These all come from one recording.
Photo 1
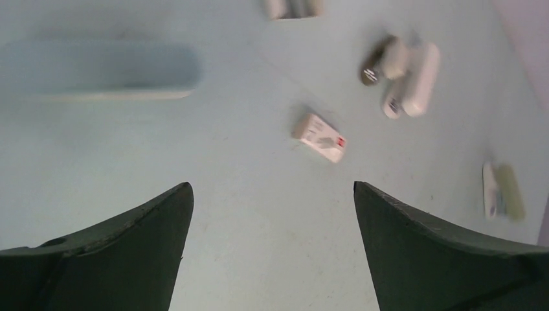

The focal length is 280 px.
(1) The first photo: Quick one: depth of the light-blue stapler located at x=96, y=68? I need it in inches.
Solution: The range from the camera to the light-blue stapler located at x=96, y=68 is 7.6 inches.
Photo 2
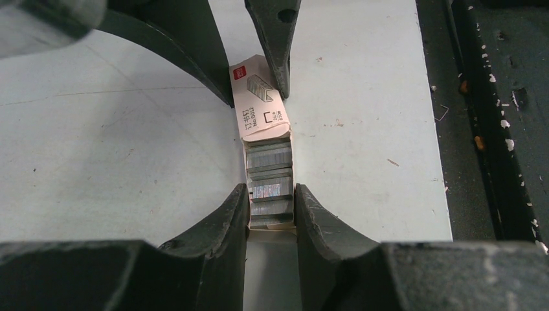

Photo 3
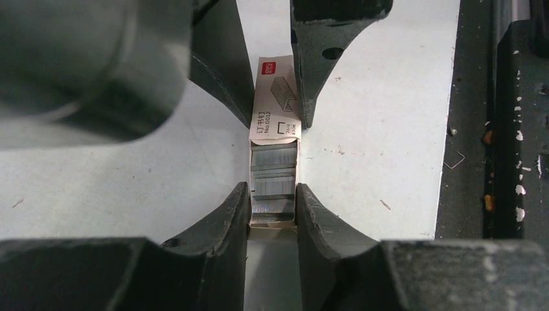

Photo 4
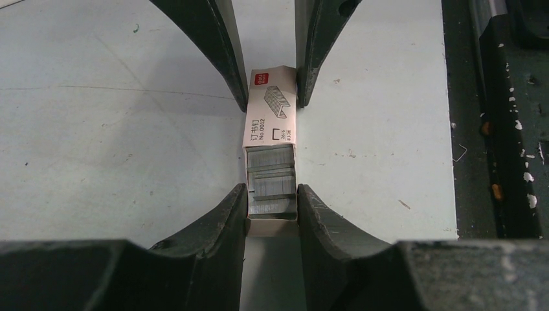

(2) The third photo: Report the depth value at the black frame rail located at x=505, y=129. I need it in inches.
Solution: The distance between the lens and the black frame rail located at x=505, y=129 is 6.4 inches.
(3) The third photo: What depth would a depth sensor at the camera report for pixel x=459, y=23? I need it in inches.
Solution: The range from the camera to pixel x=459, y=23 is 8.9 inches.
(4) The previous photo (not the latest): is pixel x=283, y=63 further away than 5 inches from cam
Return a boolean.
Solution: true
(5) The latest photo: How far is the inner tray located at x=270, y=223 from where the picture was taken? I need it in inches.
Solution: By my estimate, the inner tray located at x=270, y=223 is 5.6 inches from the camera.
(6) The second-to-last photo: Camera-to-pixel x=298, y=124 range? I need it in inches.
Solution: The depth of pixel x=298, y=124 is 6.1 inches.
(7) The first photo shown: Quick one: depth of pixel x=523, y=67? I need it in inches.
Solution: The distance between the camera and pixel x=523, y=67 comes out to 22.8 inches.
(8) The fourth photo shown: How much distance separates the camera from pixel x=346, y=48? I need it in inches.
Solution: The camera sees pixel x=346, y=48 at a depth of 8.1 inches.
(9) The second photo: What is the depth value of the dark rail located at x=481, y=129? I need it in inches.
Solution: The depth of the dark rail located at x=481, y=129 is 6.8 inches.
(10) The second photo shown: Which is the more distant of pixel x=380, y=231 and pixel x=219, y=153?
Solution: Ranking pixel x=380, y=231 and pixel x=219, y=153 by depth, the farther comes out as pixel x=219, y=153.
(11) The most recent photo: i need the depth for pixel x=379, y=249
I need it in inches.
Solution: The z-distance from the camera to pixel x=379, y=249 is 2.6 inches.
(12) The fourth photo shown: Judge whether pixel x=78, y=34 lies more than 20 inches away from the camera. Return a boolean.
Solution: false
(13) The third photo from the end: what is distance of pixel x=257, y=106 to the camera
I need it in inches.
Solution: Pixel x=257, y=106 is at a depth of 6.4 inches.
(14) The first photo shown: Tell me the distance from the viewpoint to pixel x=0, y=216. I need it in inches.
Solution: Pixel x=0, y=216 appears at a camera distance of 6.7 inches.
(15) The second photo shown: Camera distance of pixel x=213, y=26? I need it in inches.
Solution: Pixel x=213, y=26 lies at roughly 6.4 inches from the camera.
